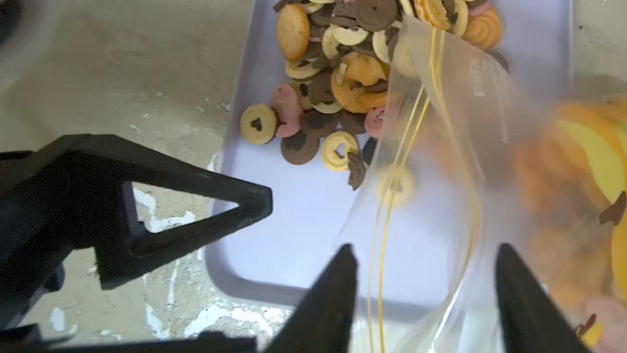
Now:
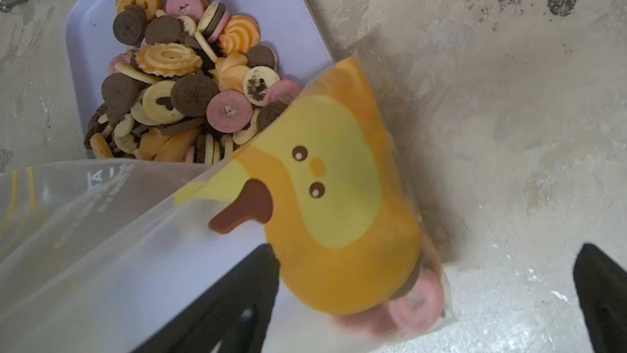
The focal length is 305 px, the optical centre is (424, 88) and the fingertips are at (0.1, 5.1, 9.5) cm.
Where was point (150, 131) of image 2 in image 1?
[366, 58]
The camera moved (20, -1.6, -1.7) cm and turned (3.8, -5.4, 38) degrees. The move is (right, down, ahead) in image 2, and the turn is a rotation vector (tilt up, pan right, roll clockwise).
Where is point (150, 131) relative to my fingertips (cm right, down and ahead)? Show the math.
Match in image 1: (366, 58)
Lens distortion: small
Corrected for the turn = (366, 58) rotated by (-3.8, 5.4, -38) degrees = (394, 109)
Disparity in x = 394 - 150 = 244 px
Pixels from centre = 394 - 424 = -30 px
Depth = (focal length * move right - pixels from centre * move ahead) / disparity = (305 * 20 - (-30) * (-1.7)) / 244 = (6100 - 51) / 244 = 6049 / 244 = 24.8 cm
Right of the camera ~ -22.3 cm
Down from the camera ~ 3.3 cm
From the fingertips = (right, down, depth) - fingertips = (-22.3, 3.3, 24.8) - (0.1, 5.1, 9.5) = (-22.4, -1.8, 15.3) cm
Between the fingers? no
